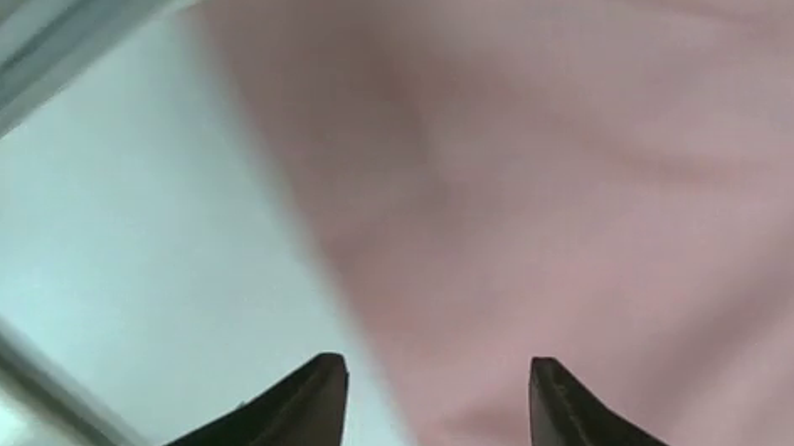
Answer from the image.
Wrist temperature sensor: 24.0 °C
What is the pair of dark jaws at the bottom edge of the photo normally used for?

Gripping and picking things up

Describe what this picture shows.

A blurry close view of a pink, cloth-like material next to a pale blue-green surface, with two dark gripper tips at the bottom edge.

For alignment with the point at x=34, y=37, what lateral step should the arm take (cm)?

13.1 to the left

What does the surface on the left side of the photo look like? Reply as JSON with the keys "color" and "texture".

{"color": "pale blue-green", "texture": "smooth"}

Range to the point at x=34, y=37 (cm)? Number only.

20.8

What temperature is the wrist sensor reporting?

24.0 °C

Please report the distance between the fingertips and the blurred pink fabric at x=690, y=138. (Unit: cm) Number only.

11.6

